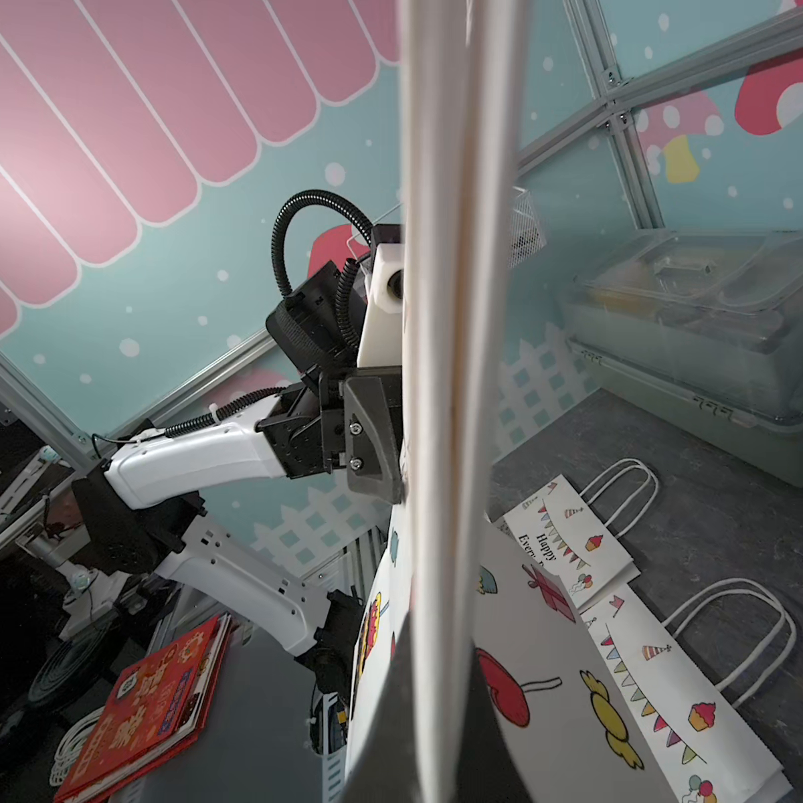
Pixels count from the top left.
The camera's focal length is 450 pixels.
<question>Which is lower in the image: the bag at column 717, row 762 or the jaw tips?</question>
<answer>The bag at column 717, row 762 is lower in the image.</answer>
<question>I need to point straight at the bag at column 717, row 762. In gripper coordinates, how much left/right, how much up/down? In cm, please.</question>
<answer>You'd move 23.6 centimetres right and 34.2 centimetres down.</answer>
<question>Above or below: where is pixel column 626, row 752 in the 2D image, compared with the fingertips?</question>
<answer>Pixel column 626, row 752 appears below the fingertips in the 2D image.</answer>
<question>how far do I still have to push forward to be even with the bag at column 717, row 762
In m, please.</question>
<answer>Looks like 0.146 metres.</answer>
